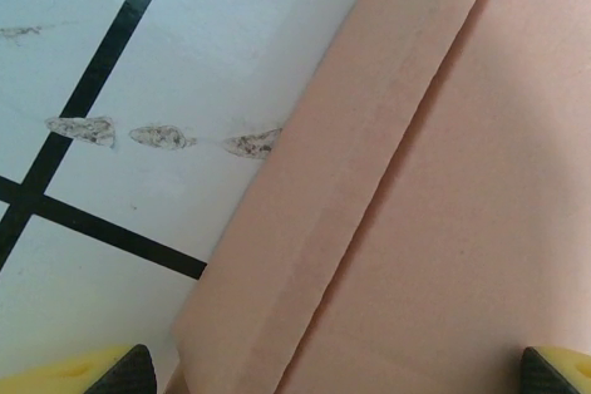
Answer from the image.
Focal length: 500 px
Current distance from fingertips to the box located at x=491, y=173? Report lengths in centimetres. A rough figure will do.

about 5 cm

